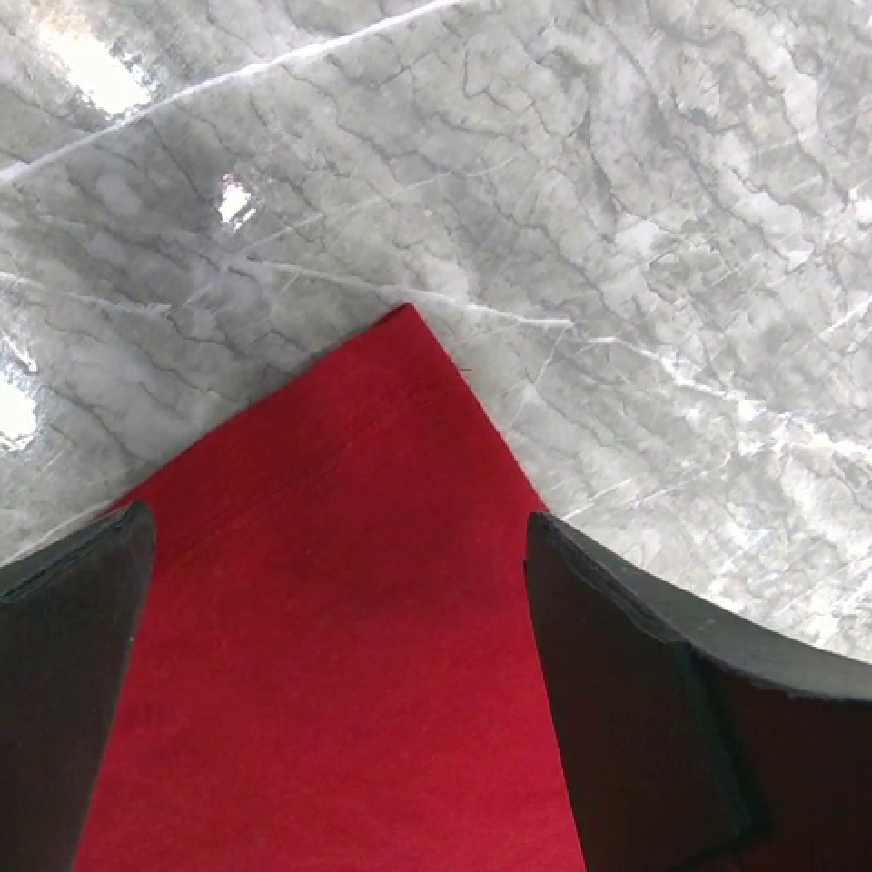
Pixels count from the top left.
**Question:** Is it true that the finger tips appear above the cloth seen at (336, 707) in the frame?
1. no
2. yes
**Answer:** 2

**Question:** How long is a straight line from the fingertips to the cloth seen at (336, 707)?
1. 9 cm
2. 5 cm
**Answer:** 1

